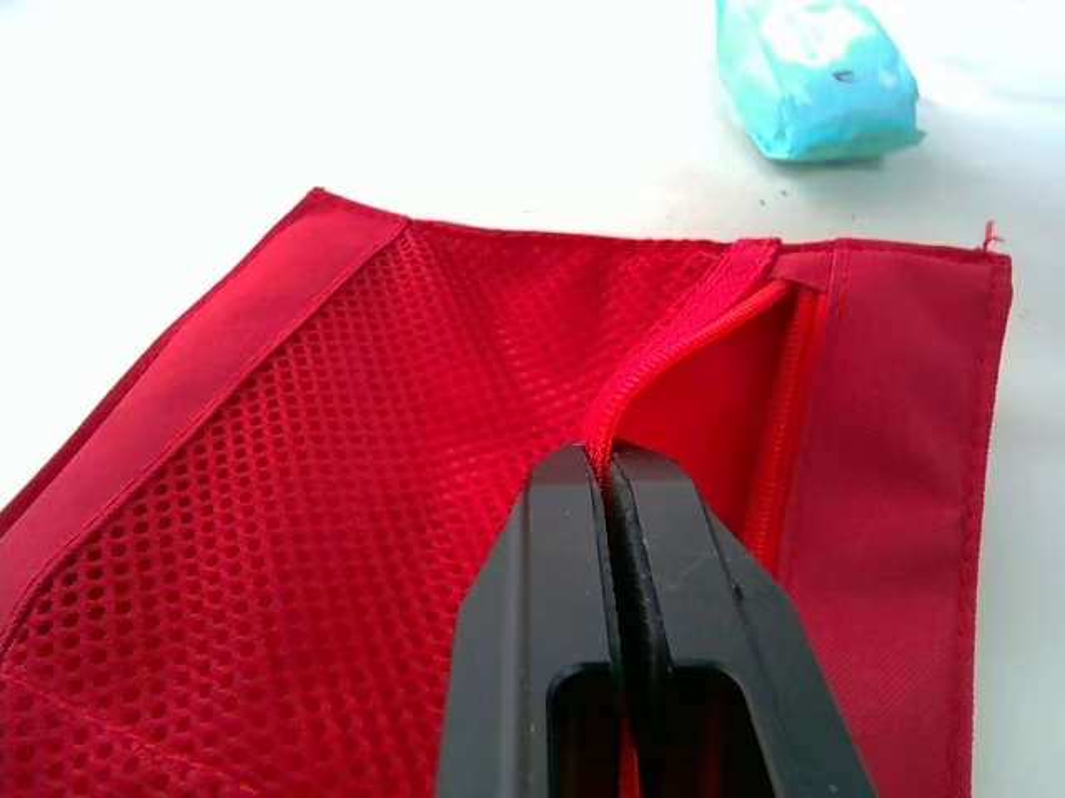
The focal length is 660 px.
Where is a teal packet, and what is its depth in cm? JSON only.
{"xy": [822, 87], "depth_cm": 19.0}
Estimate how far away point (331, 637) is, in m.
0.107
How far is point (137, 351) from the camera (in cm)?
17.0
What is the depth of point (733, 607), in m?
0.062
